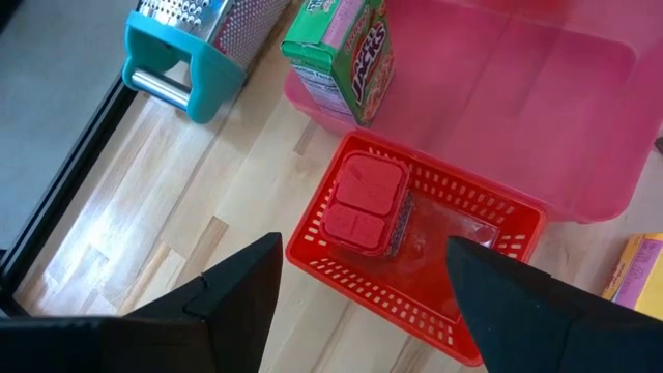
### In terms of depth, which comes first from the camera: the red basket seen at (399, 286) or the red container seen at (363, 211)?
Should be the red container.

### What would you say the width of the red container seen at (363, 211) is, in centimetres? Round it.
About 5 cm, judging by the image.

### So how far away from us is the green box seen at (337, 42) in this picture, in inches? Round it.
8 in or so.

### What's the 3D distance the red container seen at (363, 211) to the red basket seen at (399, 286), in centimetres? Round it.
Looks like 10 cm.

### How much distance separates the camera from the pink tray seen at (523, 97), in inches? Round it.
It's roughly 12 in from the lens.

